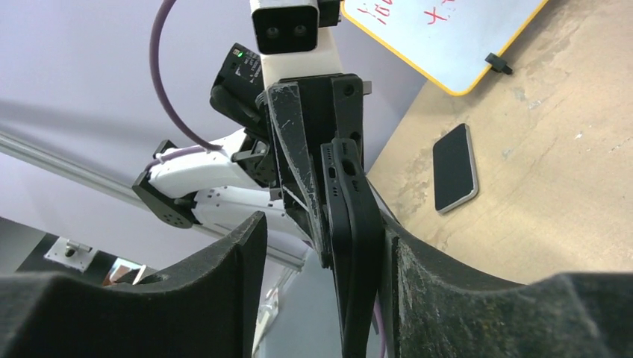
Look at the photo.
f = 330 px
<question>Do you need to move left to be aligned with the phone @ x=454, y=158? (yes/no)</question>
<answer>no</answer>
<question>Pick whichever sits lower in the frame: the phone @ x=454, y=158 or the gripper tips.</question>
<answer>the gripper tips</answer>
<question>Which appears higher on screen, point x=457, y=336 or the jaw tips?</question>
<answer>the jaw tips</answer>
